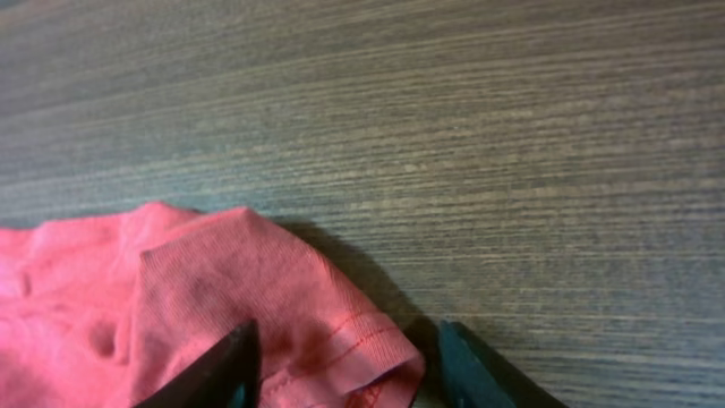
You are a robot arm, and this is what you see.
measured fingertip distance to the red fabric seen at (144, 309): 6 cm
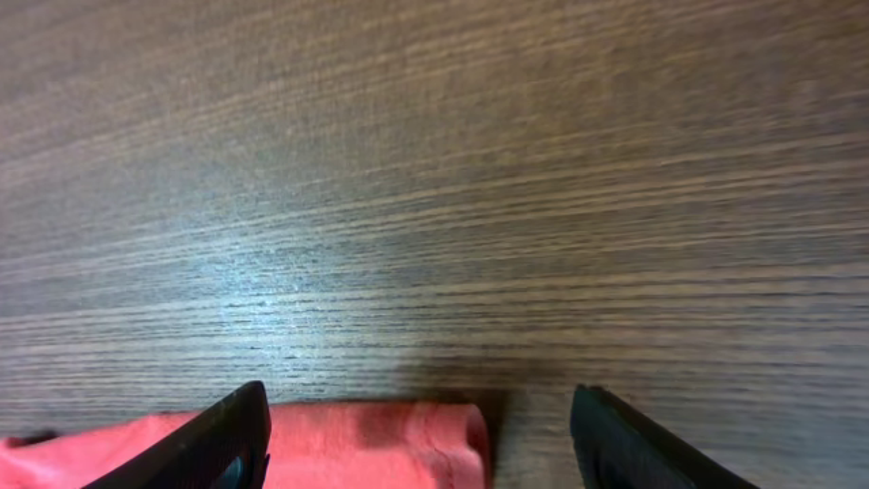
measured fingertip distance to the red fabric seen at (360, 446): 4 cm
